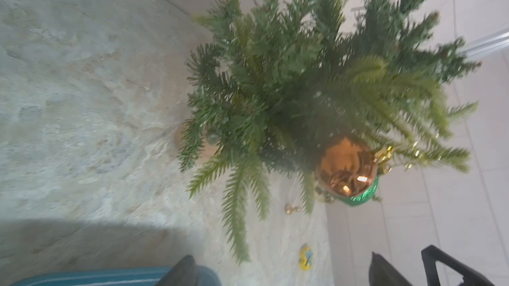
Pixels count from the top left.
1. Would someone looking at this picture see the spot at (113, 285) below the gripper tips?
yes
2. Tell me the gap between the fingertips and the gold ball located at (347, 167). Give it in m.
0.116
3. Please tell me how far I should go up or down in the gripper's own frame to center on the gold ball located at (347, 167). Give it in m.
0.024 down
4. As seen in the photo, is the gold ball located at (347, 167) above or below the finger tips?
above
